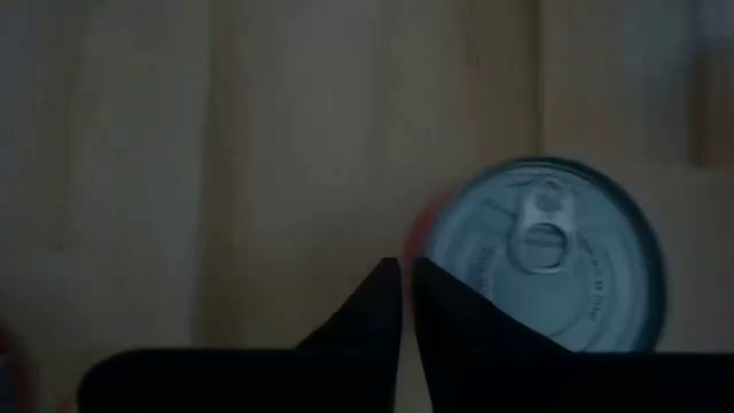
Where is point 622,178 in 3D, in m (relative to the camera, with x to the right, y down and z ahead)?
(0.109, -0.013, 0.160)

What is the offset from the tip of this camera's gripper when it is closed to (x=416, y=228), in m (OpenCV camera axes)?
(0.008, -0.011, 0.041)

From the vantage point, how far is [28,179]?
0.449 feet

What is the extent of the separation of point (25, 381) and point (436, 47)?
196 millimetres

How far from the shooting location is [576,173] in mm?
122

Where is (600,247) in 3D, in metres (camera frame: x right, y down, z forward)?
(0.075, 0.013, 0.121)

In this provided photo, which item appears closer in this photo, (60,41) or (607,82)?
(60,41)

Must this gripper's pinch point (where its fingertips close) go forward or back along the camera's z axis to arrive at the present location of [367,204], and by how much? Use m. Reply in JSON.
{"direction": "forward", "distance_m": 0.039}

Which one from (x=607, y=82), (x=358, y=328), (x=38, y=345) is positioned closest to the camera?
(x=358, y=328)

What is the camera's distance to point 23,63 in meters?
0.140

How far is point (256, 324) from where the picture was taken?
141 millimetres

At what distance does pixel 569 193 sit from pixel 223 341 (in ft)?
0.438

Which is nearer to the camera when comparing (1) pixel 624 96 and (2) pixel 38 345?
(2) pixel 38 345

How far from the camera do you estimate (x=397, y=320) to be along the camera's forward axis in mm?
66

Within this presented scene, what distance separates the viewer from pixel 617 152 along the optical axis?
6.35 inches

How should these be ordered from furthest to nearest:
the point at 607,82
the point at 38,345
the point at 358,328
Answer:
the point at 607,82 > the point at 38,345 > the point at 358,328

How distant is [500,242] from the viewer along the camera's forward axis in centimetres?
11.9

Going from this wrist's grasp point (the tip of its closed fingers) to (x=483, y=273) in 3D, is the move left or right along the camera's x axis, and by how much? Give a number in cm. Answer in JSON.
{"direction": "right", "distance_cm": 2.5}

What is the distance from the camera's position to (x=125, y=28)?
144mm

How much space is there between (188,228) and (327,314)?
0.062 meters

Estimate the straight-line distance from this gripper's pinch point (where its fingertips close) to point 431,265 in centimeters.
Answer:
1.4

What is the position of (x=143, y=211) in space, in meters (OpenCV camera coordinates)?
(-0.085, 0.001, 0.140)

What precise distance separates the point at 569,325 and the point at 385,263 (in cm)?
6.7

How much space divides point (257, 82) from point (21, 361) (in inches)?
5.11

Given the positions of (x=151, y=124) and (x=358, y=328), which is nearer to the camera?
(x=358, y=328)

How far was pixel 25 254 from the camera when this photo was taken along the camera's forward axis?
0.442 ft

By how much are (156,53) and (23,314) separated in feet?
0.354
